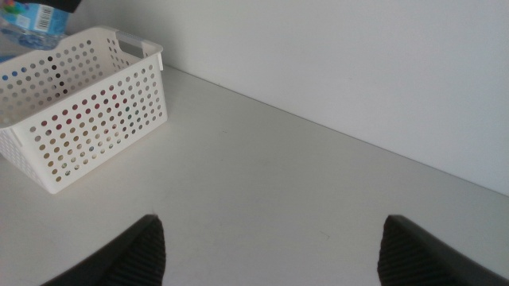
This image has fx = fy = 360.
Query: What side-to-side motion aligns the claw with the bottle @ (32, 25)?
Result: 25.1 cm left.
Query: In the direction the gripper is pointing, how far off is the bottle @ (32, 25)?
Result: Approx. 31.4 cm.
